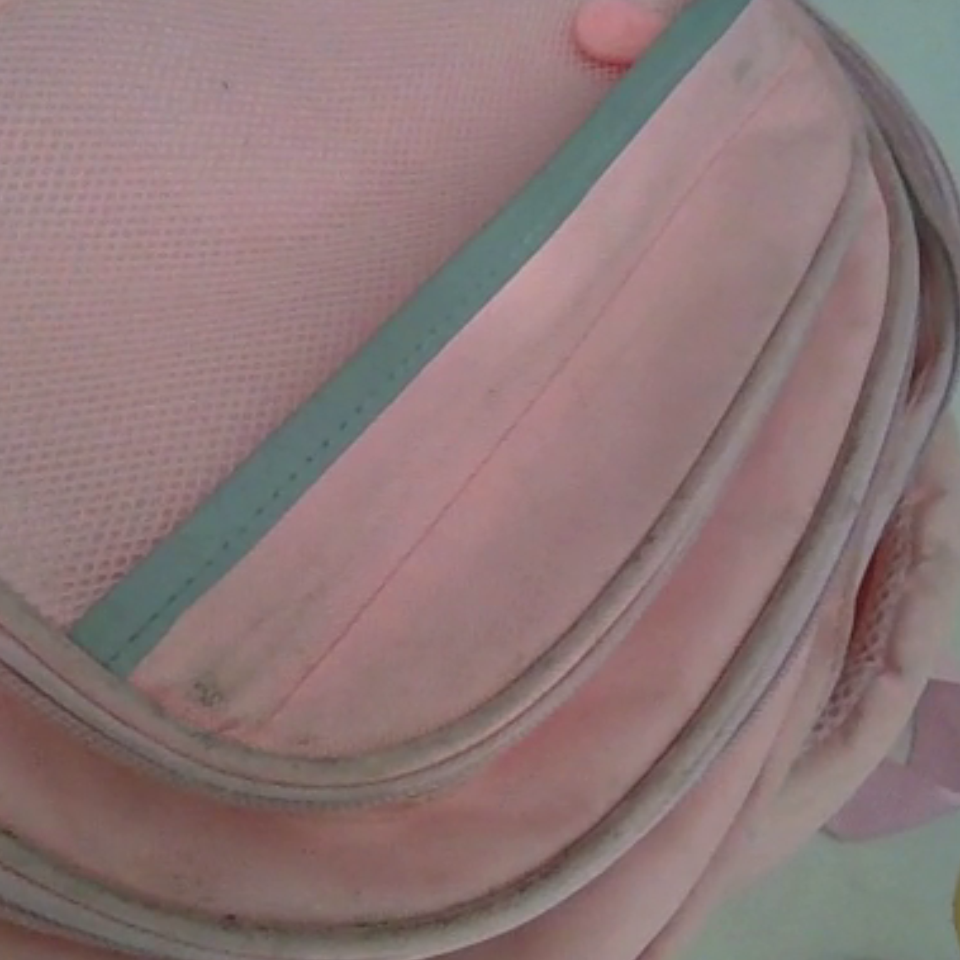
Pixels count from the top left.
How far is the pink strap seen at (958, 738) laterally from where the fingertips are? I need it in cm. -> Right: 14.3 cm
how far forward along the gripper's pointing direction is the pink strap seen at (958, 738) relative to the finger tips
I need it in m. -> Approximately 0.154 m
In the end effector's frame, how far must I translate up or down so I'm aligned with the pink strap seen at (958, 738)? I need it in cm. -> Down: 10.8 cm
